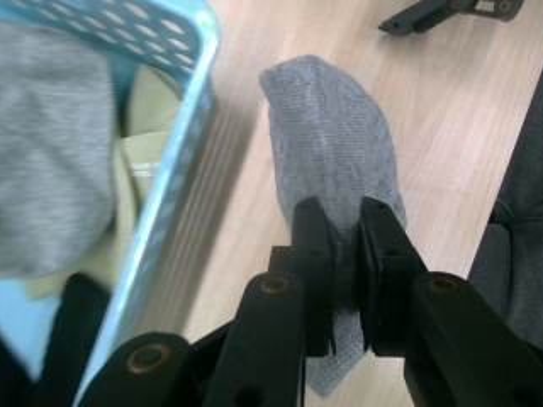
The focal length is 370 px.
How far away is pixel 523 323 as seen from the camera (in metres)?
0.320

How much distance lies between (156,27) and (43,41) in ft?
0.205

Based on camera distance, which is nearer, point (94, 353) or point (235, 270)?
point (94, 353)

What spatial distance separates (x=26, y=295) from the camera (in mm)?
219

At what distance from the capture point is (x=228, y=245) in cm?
23.0

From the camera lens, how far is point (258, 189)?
0.231 m

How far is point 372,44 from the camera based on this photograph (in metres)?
0.232

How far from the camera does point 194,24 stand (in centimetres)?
14.5

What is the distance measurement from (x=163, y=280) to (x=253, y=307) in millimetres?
176

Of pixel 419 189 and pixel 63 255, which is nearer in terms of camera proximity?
pixel 63 255

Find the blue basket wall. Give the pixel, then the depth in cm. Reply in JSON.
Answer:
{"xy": [185, 134], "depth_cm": 14.6}

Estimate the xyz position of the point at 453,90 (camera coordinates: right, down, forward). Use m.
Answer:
(0.122, -0.076, 0.236)

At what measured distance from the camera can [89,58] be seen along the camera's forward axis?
0.187 metres

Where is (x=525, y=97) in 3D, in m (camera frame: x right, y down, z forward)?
(0.176, -0.074, 0.239)

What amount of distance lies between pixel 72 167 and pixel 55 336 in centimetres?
9.6

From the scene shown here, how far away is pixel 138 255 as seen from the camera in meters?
0.145

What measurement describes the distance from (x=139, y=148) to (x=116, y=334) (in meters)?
0.092

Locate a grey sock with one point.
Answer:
(330, 141)

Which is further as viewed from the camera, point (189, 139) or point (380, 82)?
point (380, 82)
